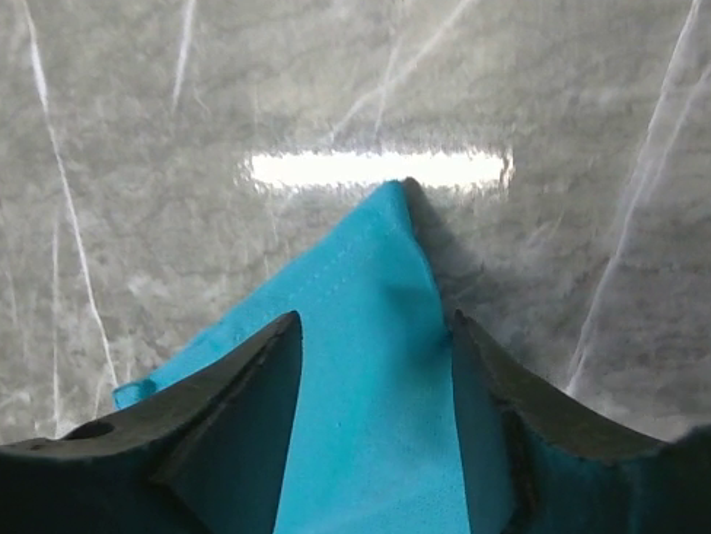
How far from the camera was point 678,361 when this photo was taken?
0.464 ft

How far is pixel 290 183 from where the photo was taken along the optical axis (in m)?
0.18

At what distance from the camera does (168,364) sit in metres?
0.22

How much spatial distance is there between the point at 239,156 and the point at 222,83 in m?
0.02

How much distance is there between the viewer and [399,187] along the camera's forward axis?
165 mm

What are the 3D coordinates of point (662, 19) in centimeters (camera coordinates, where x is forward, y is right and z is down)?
(12.8, 7.2, -5.8)

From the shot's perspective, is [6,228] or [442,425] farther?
[6,228]

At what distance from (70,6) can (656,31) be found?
0.637 feet

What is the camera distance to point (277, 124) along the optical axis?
0.18 metres

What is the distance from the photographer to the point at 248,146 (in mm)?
187

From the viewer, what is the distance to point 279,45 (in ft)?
0.57

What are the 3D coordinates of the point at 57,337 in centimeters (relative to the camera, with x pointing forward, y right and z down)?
(25.0, -12.5, 3.0)

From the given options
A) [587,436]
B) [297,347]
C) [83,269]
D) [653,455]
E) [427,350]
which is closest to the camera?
[653,455]

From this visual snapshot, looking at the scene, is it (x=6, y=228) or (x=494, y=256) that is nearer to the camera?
(x=494, y=256)

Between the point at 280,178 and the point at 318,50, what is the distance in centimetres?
4.1

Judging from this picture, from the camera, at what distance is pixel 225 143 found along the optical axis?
0.19 metres

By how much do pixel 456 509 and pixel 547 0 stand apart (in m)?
0.14

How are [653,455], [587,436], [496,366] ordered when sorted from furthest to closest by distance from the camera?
1. [496,366]
2. [587,436]
3. [653,455]

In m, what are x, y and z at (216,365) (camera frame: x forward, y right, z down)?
(0.109, -0.026, 0.018)

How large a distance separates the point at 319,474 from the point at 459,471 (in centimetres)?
4.8

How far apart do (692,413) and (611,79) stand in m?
0.09

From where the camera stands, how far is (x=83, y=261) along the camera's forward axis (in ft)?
0.76

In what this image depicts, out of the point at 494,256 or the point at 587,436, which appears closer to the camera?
the point at 587,436
